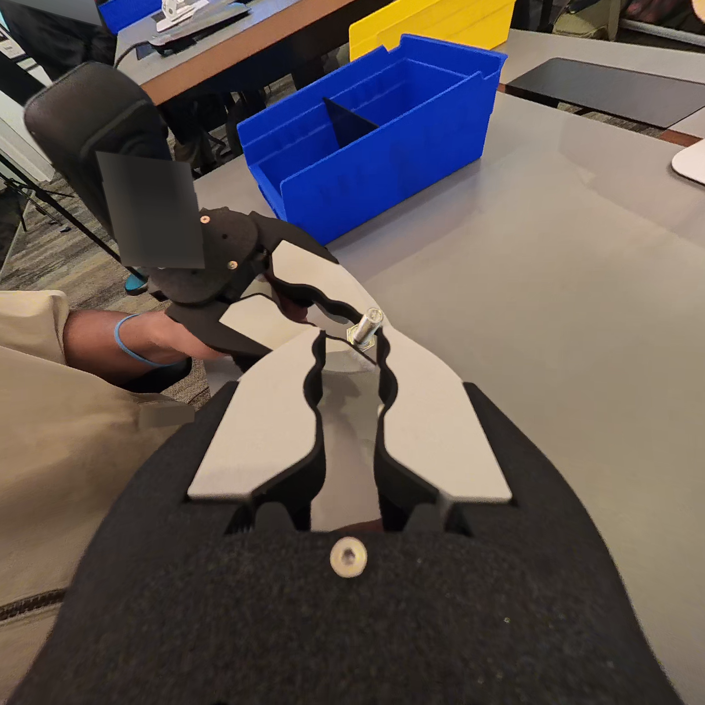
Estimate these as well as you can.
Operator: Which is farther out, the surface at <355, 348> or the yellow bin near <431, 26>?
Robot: yellow bin near <431, 26>
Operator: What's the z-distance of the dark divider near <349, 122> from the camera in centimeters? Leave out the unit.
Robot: 40.7
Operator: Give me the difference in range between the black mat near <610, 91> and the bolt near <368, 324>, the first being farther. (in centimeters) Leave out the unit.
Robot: 25.5
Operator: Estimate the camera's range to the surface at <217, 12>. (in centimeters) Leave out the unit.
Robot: 58.4
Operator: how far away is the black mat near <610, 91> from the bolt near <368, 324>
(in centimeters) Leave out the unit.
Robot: 54.9
